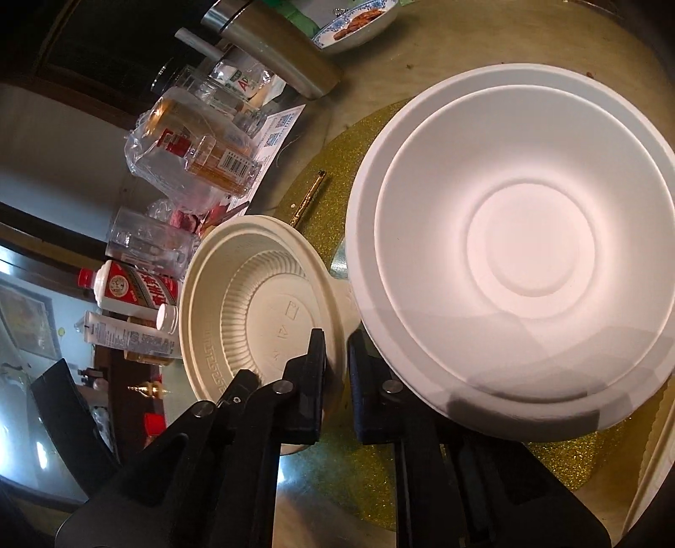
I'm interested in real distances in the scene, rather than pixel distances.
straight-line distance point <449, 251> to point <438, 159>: 4.5 cm
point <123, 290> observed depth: 27.6 cm
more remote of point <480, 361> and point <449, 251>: Point <449, 251>
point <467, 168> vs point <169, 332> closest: Point <467, 168>
